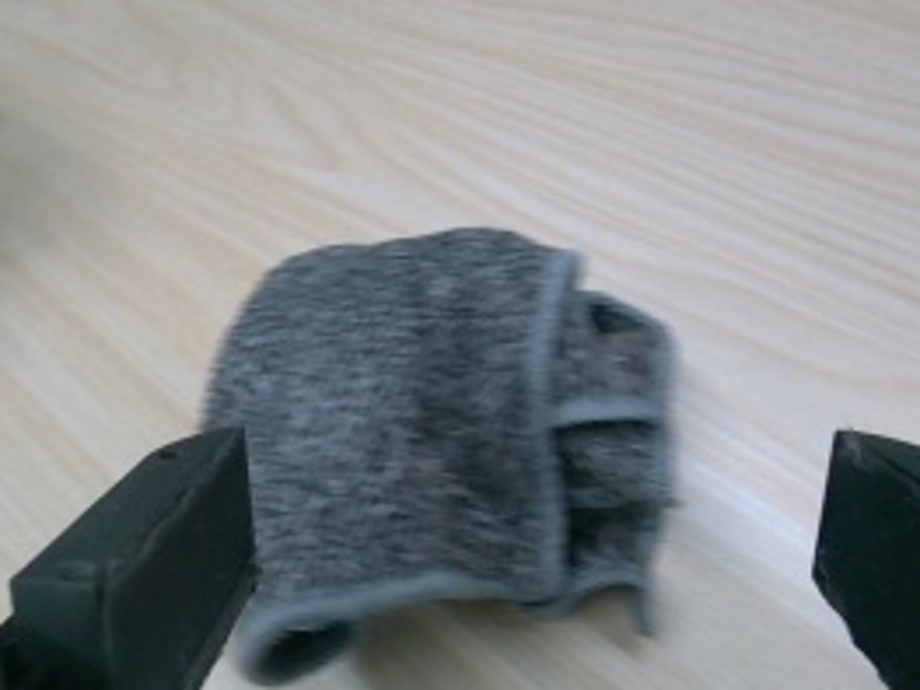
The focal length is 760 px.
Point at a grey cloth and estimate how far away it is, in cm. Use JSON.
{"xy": [439, 387], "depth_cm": 15.1}
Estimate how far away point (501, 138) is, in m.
0.279
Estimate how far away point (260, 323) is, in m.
0.161
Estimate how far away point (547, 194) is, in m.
0.260
